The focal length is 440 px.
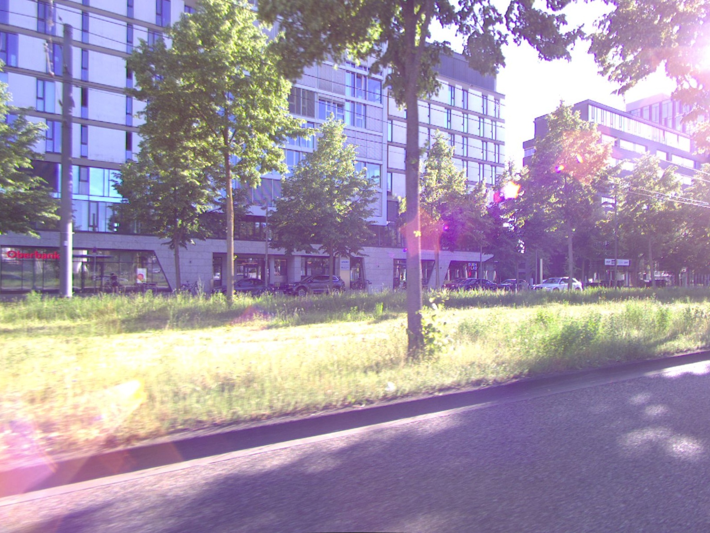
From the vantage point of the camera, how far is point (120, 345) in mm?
7689

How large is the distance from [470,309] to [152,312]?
32.9 ft

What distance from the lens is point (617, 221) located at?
3152 cm

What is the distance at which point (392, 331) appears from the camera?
29.6 ft

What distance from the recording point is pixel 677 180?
30.5 m

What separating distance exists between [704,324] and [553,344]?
569cm

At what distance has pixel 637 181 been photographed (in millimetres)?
30664

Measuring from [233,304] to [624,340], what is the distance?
11534mm

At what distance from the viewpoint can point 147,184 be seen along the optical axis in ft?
82.1

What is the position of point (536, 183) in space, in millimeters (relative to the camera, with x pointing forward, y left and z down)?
(24757, -10349, -4509)

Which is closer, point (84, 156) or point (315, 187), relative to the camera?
point (315, 187)

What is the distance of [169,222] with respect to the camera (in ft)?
85.5

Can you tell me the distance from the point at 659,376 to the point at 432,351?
3.39 m

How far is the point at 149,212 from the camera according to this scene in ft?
82.7

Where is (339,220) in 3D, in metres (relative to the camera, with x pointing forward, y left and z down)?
(31.53, 1.11, -3.16)

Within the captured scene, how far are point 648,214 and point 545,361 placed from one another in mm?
30686

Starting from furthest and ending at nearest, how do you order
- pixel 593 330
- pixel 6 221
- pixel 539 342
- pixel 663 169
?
pixel 663 169
pixel 6 221
pixel 593 330
pixel 539 342

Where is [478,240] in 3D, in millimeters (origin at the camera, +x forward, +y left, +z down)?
(34342, -9729, -1979)

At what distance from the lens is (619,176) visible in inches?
1242

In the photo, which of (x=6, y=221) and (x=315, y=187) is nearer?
(x=6, y=221)

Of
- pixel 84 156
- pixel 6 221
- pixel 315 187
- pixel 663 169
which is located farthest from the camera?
pixel 84 156

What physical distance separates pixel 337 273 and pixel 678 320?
122 ft
